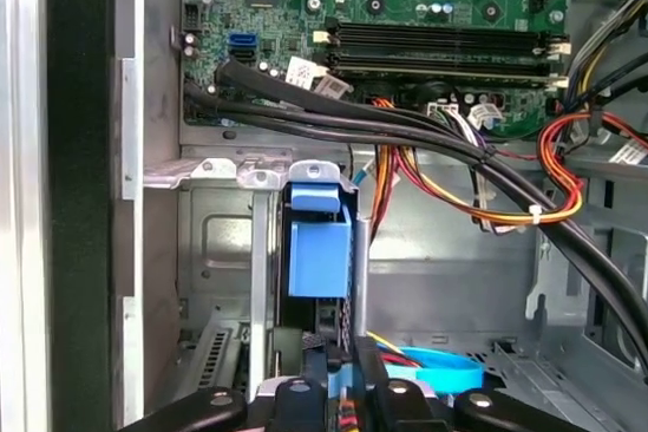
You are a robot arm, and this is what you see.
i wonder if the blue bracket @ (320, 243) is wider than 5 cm no
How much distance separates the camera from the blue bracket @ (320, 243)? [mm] It's 165 mm away.
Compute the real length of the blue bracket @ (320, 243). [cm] 4 cm end to end.
